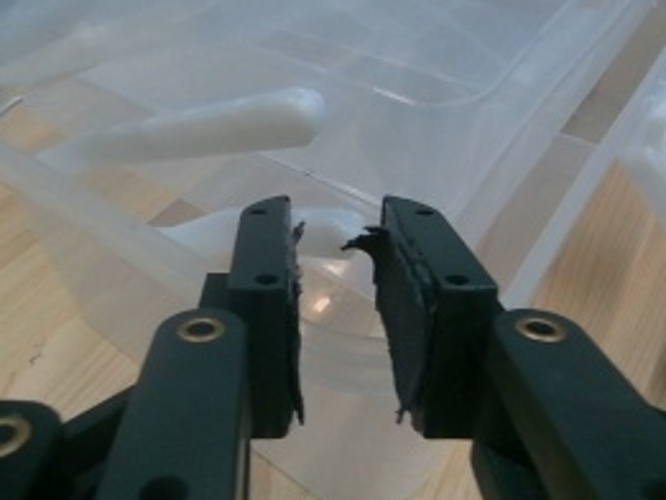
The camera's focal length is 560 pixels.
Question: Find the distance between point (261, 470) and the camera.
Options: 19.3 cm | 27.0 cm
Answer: 19.3 cm

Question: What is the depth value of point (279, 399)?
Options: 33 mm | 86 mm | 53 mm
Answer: 86 mm

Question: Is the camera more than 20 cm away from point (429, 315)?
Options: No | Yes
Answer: No

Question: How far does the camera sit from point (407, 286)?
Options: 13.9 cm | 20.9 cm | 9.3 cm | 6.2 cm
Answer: 9.3 cm

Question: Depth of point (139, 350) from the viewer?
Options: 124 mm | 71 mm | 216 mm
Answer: 216 mm

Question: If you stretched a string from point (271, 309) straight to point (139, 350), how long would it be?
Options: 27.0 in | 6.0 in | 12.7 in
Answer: 6.0 in

